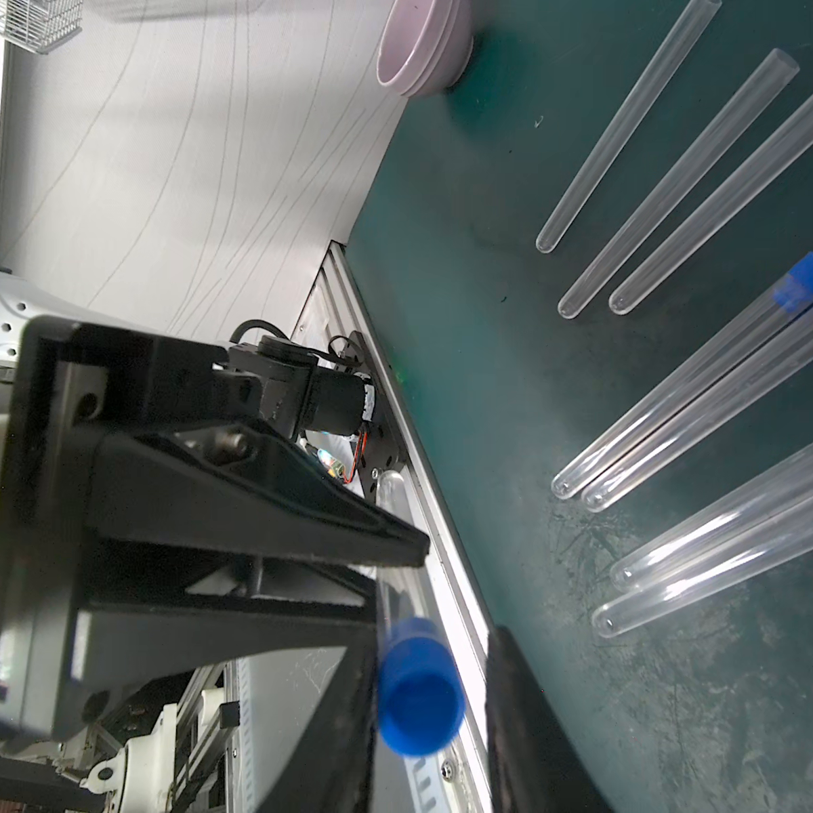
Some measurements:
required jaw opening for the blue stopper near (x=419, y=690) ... 0.6 in.
